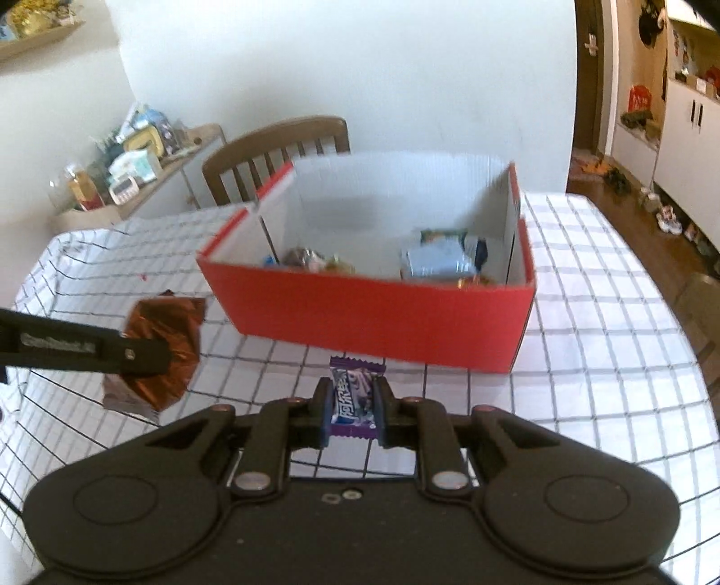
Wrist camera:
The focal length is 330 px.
Q1. how far away is the spot at (197, 50) from the spot at (428, 386)
[mm]
A1. The straight-line distance between the spot at (428, 386) and the spot at (197, 50) is 1266 mm.

Q2. how far away is the spot at (515, 175) from the spot at (83, 293)
[mm]
A2. The straight-line distance between the spot at (83, 293) and the spot at (515, 175) is 730 mm.

Q3. how far away is the spot at (118, 383) from the spot at (358, 216)
[mm]
A3. The straight-line distance between the spot at (358, 216) and the spot at (118, 383) is 361 mm.

Q4. distance from camera to the spot at (83, 293), in mm?
A4. Seen from the camera, the spot at (83, 293) lies at a depth of 497 mm.

